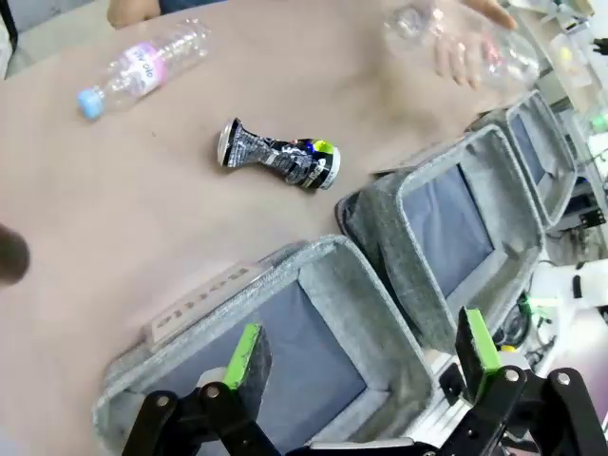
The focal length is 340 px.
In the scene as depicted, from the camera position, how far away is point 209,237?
0.351m

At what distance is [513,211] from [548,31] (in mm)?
1551

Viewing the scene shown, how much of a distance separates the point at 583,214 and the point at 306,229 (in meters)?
1.819

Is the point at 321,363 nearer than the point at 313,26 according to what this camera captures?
Yes

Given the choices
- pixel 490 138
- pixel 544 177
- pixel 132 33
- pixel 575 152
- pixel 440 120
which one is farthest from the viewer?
pixel 575 152

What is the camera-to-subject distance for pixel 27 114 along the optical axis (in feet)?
0.934

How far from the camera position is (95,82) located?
1.066 ft

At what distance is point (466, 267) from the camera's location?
48.5 centimetres

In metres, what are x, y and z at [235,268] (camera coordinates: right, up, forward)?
(-0.070, -0.036, 0.343)

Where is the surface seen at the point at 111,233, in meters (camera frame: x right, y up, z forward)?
(-0.194, 0.000, 0.310)

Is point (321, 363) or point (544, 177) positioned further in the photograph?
point (544, 177)

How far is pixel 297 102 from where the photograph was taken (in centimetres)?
42.8

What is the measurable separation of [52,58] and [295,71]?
1.075ft

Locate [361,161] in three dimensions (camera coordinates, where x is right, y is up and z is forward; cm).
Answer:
(7.7, 9.5, 45.0)

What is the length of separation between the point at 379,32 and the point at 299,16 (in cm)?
15.5

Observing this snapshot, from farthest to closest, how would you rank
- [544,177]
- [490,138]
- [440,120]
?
[544,177]
[440,120]
[490,138]

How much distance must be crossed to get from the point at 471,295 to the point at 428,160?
0.726 feet

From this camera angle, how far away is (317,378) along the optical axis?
36.1cm

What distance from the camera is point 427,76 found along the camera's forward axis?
554mm

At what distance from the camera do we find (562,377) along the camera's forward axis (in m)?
0.078

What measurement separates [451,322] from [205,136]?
337 mm

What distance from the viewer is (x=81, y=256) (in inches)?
11.53

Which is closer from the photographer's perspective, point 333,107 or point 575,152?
point 333,107
